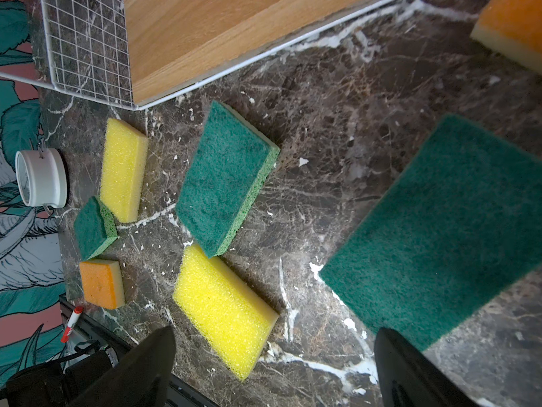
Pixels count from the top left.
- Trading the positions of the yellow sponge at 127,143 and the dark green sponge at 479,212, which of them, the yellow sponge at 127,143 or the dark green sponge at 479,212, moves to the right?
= the yellow sponge
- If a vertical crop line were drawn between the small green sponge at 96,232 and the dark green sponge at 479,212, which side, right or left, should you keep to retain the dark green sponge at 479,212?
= right
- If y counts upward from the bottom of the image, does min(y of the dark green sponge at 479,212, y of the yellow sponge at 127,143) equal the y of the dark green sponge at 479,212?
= yes
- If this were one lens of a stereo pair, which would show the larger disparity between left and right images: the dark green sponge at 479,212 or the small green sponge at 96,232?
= the dark green sponge
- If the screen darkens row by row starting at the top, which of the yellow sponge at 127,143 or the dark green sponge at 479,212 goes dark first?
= the yellow sponge
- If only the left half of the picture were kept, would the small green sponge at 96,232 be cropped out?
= no
